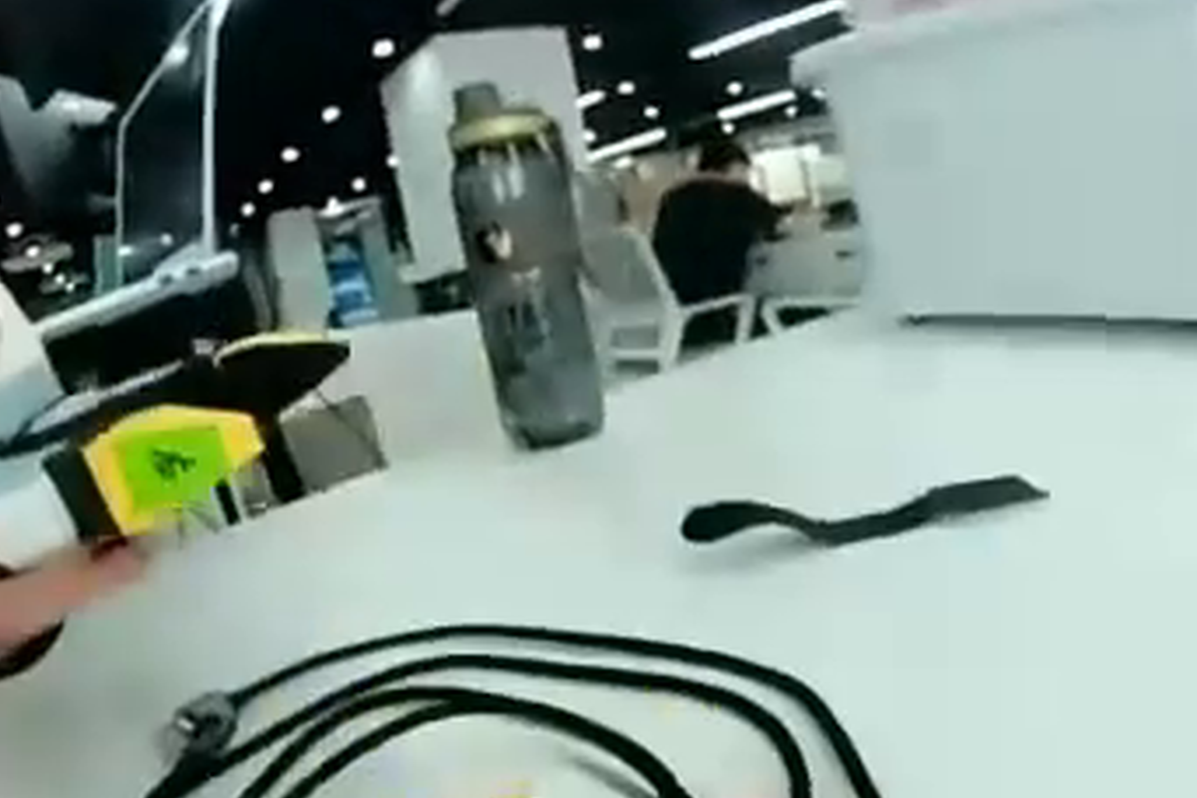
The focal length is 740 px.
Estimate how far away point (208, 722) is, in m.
0.196
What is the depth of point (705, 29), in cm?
484.1
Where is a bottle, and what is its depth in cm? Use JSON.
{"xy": [512, 173], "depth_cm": 43.3}
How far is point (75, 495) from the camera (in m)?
0.152
